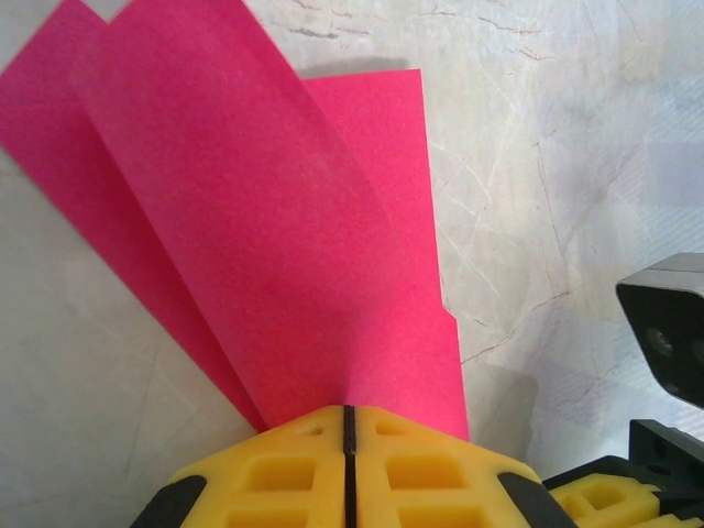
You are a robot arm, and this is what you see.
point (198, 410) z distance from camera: 74 millimeters.
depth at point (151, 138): 60 millimeters.
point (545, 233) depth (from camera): 139 millimeters.
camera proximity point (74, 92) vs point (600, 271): Point (74, 92).
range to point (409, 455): 70 millimeters.
